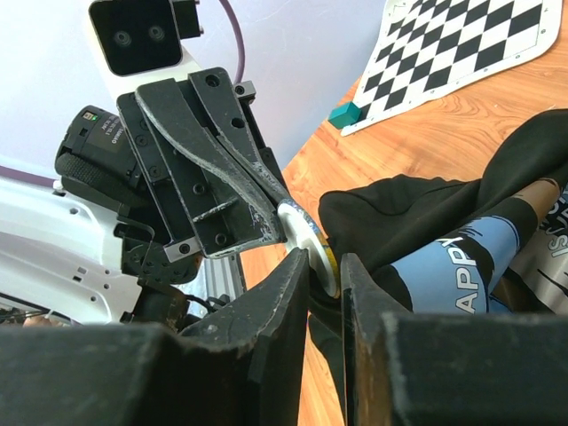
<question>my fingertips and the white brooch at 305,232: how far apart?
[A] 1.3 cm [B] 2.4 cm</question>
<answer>A</answer>
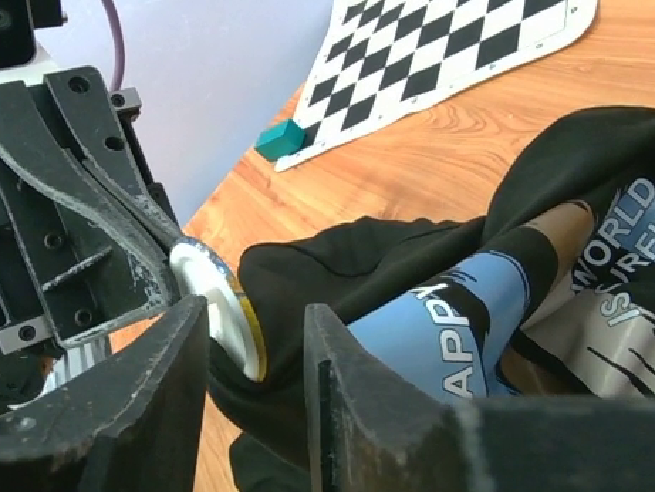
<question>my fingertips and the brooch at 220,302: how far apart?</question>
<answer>0.9 cm</answer>
